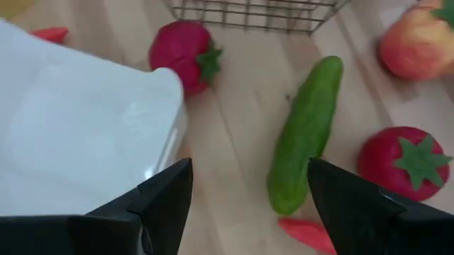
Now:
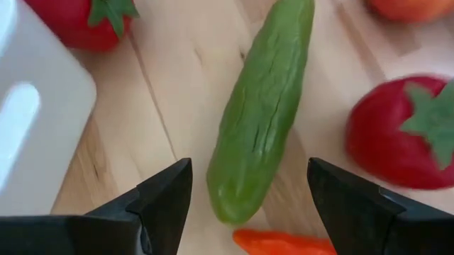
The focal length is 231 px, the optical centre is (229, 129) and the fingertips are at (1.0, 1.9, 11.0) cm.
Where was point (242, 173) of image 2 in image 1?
[292, 185]
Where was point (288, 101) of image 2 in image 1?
[322, 139]
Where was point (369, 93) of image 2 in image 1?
[376, 135]
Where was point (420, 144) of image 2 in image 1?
[404, 175]
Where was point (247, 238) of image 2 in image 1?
[288, 224]
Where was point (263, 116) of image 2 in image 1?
[307, 149]
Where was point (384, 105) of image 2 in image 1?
[384, 146]
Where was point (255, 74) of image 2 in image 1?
[301, 119]
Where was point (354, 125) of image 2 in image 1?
[364, 156]
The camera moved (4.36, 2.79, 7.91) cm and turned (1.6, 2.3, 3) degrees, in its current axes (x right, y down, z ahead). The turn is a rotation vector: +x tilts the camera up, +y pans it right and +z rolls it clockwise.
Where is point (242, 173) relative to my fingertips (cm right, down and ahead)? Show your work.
Same point in image 1: (292, 185)
Lens distortion: small
With the camera's turn undone = (292, 185) rotated by (-1.6, -2.3, -3) degrees = (286, 188)
Shift in x = 286 - 242 = 44 px
Pixels from centre = 286 - 229 = 57 px
Depth = (focal length · move right - pixels from centre · move ahead) / shift = (231 · 4.36 - 57 · 7.91) / 44 = (1007.16 - 450.87) / 44 = 556.29 / 44 = 12.6 cm
Right of the camera = (x - centre x) · depth / focal length = (242 - 229) · 12.6 / 231 = 0.7 cm
Down from the camera = (y - centre y) · depth / focal length = (173 - 129) · 12.6 / 231 = 2.4 cm
Offset = (right, down, depth) - fingertips = (0.7, 2.4, 12.6) - (1.0, 1.9, 11.0) = (-0.3, 0.5, 1.6) cm
Would the fingertips close on that exact spot? maybe
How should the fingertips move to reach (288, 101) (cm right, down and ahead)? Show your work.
Same point in image 1: (322, 139)
Lens distortion: small
With the camera's turn undone = (322, 139) rotated by (-1.6, -2.3, -3) degrees = (312, 141)
Shift in y = 141 - 101 = 40 px
Pixels from centre = 141 - 129 = 12 px
Depth = (focal length · move down - pixels from centre · move ahead) / shift = (231 · 2.79 - 12 · 7.91) / 40 = (644.49 - 94.92) / 40 = 549.57 / 40 = 13.7 cm
Right of the camera = (x - centre x) · depth / focal length = (288 - 229) · 13.7 / 231 = 3.5 cm
Down from the camera = (y - centre y) · depth / focal length = (101 - 129) · 13.7 / 231 = -1.7 cm
Offset = (right, down, depth) - fingertips = (3.5, -1.7, 13.7) - (1.0, 1.9, 11.0) = (2.5, -3.6, 2.7) cm
Would the fingertips close on that exact spot? no
